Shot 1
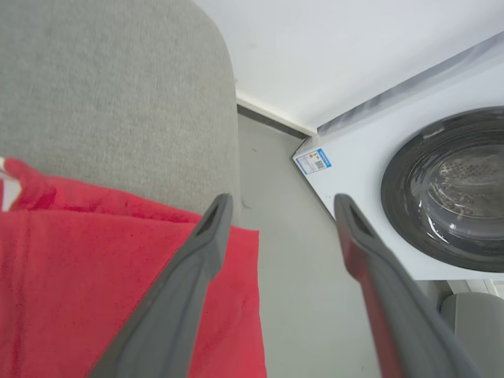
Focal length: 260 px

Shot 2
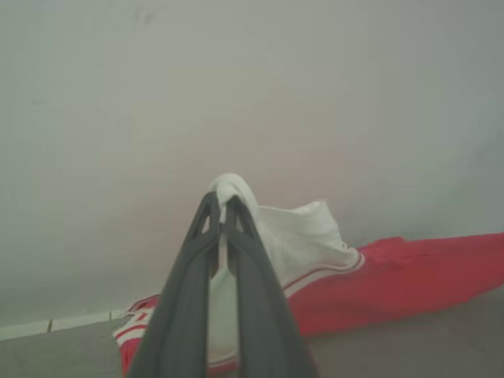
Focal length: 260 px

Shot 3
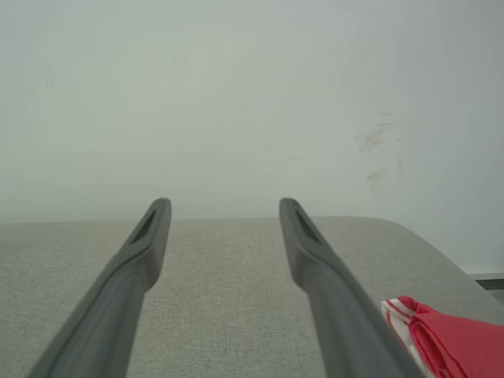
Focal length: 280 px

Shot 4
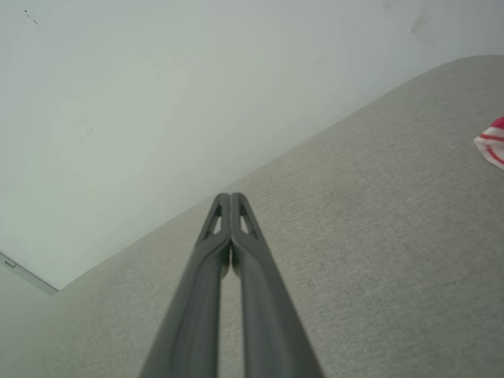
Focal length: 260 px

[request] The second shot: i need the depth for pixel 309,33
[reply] About 30.6 cm
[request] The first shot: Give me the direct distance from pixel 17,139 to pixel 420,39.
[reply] About 72.4 cm
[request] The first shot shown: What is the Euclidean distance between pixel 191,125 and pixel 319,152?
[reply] About 60.0 cm
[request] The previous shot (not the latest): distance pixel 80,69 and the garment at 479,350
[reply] About 75.7 cm
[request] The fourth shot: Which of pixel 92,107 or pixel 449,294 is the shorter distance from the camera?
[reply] Pixel 449,294
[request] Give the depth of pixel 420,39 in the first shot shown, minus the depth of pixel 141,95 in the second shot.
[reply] 26.3 cm
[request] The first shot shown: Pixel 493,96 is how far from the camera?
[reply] About 43.8 cm
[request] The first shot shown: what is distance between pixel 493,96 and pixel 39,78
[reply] About 67.1 cm
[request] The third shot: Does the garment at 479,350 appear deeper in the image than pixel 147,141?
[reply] Nope
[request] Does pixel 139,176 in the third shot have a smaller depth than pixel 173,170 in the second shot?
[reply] Nope
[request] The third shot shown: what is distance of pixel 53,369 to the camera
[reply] About 4.7 cm
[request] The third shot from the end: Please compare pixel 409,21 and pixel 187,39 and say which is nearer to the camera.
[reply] Pixel 187,39
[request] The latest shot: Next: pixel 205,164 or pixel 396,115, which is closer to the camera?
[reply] Pixel 396,115
